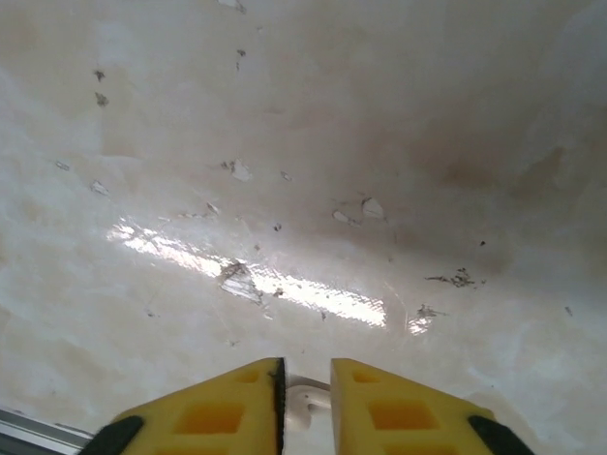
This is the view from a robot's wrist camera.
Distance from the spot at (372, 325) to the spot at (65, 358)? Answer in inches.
~5.3 inches
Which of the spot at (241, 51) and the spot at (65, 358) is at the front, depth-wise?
the spot at (241, 51)
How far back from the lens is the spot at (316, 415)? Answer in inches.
~6.2 inches
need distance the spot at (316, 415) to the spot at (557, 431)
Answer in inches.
~3.7 inches
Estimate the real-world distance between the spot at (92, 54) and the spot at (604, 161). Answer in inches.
~6.7 inches
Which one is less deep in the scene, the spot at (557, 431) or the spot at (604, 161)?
the spot at (604, 161)
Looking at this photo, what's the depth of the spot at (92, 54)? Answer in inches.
~5.1 inches
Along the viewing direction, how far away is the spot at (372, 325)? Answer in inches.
~5.6 inches
